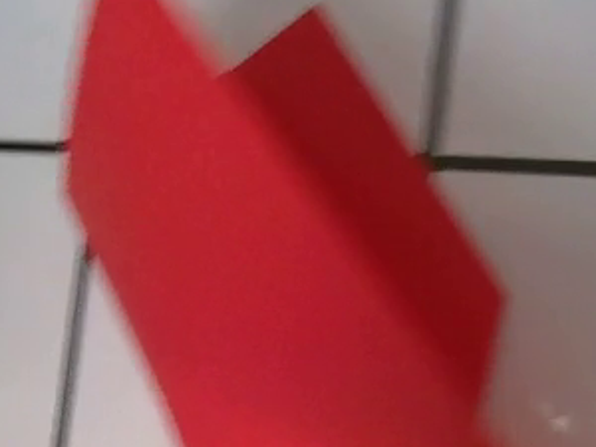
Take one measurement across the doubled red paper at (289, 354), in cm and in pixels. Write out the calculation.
Real size ~ 8.4 cm
Endpoints: (172, 409), (482, 266)
Apparent size = sqrt((482 - 172)**2 + (409 - 266)**2) = 341 px
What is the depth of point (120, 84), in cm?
17.4
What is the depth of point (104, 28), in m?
0.172
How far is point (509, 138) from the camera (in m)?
0.190
